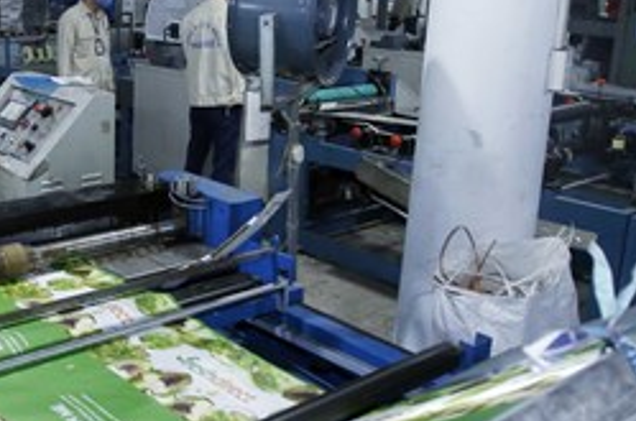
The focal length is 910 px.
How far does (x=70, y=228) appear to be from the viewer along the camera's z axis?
95.5 inches

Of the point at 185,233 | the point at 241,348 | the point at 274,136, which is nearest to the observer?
the point at 241,348

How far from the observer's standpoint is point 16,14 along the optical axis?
8851mm

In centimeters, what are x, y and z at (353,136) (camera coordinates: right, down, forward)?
(18, -40, 490)

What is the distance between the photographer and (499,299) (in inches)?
104

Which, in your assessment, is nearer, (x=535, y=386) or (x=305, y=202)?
(x=535, y=386)

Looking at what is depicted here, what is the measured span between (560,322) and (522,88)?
2.38 feet

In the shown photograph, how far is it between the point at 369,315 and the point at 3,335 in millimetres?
2912

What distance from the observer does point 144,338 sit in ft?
6.78

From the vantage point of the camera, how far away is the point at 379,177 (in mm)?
4288

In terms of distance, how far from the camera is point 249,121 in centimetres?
277

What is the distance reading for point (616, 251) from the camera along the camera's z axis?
386cm

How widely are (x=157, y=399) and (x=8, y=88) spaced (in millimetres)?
2930

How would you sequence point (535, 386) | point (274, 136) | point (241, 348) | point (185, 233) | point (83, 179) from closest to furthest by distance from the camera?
point (535, 386) < point (241, 348) < point (185, 233) < point (83, 179) < point (274, 136)

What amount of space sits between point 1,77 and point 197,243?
4514mm

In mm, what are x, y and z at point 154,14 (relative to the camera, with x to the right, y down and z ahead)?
(-1389, -1659, 7548)

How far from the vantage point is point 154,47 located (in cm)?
633

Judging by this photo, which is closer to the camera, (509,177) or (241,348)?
(241,348)

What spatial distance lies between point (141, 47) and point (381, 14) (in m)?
2.57

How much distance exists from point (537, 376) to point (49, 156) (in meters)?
3.05

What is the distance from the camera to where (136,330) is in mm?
2024

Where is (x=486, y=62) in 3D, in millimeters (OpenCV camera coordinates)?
(505, -453, 2859)

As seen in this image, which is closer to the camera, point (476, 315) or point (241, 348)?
point (241, 348)
